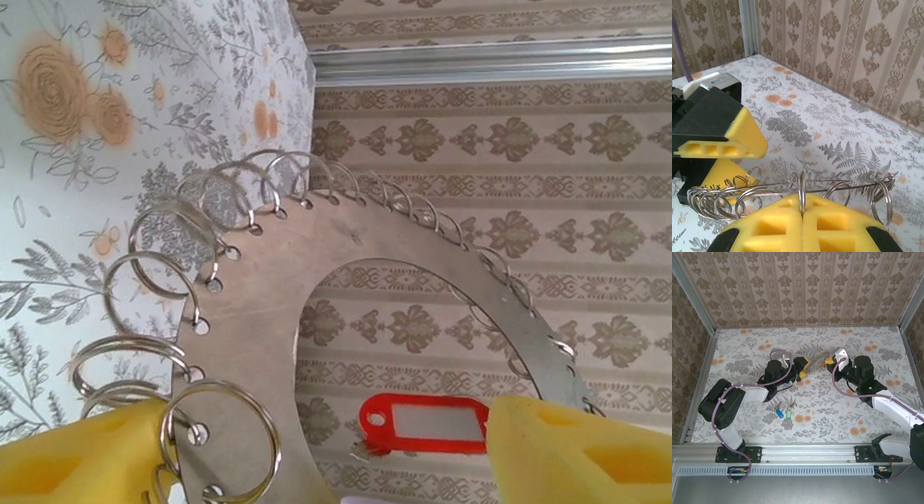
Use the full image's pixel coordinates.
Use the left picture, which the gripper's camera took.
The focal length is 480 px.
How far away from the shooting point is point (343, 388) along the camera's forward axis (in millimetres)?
692

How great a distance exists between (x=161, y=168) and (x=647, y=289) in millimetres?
643

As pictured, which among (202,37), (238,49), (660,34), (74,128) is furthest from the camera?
(660,34)

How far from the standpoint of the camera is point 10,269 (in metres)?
0.190

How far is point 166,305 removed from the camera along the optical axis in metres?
0.314

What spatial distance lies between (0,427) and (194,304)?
0.485 ft

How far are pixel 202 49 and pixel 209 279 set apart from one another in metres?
0.297

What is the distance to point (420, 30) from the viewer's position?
0.670 meters

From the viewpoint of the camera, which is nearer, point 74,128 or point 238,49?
point 74,128

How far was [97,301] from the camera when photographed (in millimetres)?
245

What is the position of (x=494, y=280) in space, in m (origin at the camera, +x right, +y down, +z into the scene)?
(0.044, 0.008, 0.134)

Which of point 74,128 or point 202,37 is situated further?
point 202,37

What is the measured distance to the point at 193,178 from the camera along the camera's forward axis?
340 millimetres

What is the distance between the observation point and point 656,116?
675mm

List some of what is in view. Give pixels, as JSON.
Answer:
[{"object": "keyring", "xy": [282, 317]}, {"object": "red tag", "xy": [423, 425]}]

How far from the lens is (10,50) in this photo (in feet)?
0.608

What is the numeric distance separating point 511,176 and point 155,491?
695 mm

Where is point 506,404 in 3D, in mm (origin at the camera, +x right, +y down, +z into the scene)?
(31, 28, 86)
